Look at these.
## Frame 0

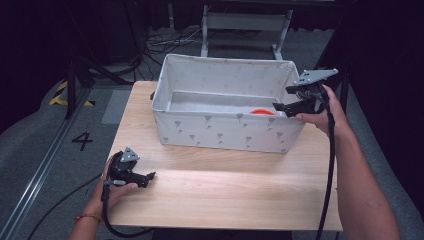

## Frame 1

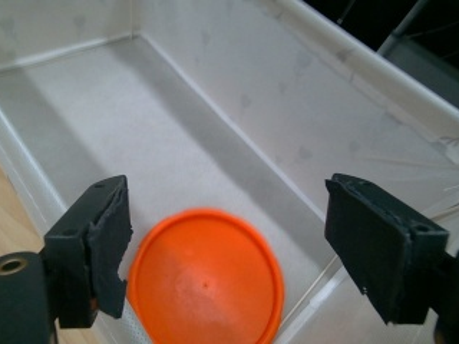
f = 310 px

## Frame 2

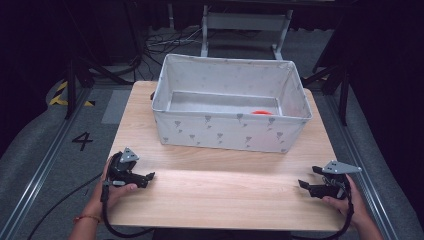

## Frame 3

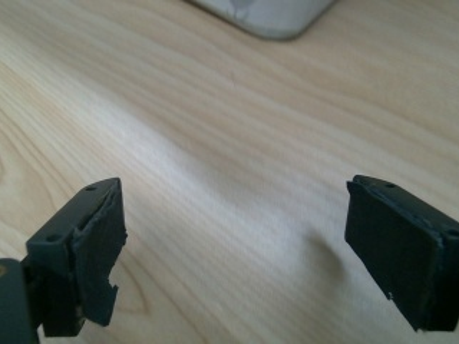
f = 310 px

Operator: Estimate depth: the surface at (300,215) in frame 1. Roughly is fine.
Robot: The camera is 387 millimetres from the surface at (300,215) in frame 1.
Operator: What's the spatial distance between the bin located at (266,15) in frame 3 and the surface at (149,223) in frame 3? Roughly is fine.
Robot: My estimate is 113 millimetres.
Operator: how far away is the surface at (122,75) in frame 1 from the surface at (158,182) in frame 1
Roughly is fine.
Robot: Around 183 millimetres, point to point.
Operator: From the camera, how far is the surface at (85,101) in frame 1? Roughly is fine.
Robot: Around 392 millimetres.
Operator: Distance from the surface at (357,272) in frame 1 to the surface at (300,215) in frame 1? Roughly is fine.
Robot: roughly 304 millimetres
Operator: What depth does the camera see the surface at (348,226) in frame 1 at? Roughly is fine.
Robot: 92 millimetres from the camera.
